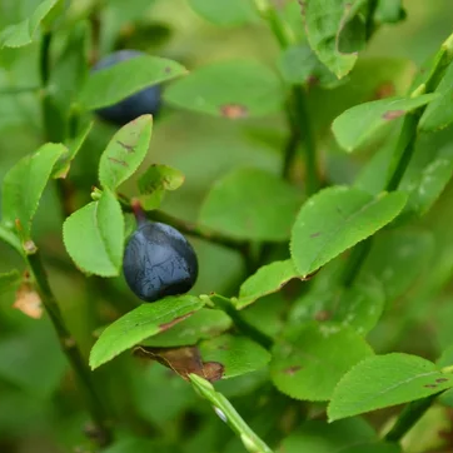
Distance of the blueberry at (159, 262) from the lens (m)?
0.138
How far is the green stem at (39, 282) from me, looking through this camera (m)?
0.146
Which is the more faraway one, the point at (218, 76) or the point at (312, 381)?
point at (218, 76)
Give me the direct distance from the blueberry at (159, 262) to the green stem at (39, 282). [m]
0.015
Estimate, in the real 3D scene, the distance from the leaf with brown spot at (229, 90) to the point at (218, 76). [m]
0.003
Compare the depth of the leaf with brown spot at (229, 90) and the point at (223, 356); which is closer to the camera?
point at (223, 356)
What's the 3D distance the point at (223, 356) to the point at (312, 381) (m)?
0.011
